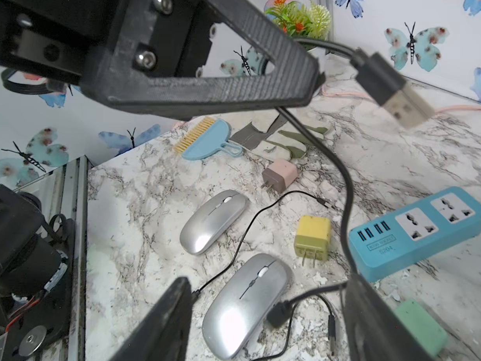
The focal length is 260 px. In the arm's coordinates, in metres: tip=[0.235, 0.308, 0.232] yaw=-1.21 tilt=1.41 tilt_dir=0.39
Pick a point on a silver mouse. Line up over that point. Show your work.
Silver mouse: pixel (241, 311)
Going straight down, the gripper lands: below the picture
Gap right in the picture: about -0.061 m
Gap up in the picture: about 0.083 m
Picture right, in the arm's axes = (cos(yaw), sin(yaw)) = (cos(-1.21), sin(-1.21)) = (0.353, -0.936)
Picture up, in the arm's axes = (-sin(yaw), cos(yaw)) = (0.936, 0.353)
Move = gap right * picture right + gap up * picture up = -0.061 * (0.353, -0.936) + 0.083 * (0.936, 0.353) = (0.056, 0.086) m
New position = tip + move = (0.235, 0.308) + (0.056, 0.086) = (0.291, 0.394) m
Length of the move = sqrt(0.056^2 + 0.086^2) = 0.103 m
Already lined up (within 0.02 m)? 0.103 >= 0.02, so no
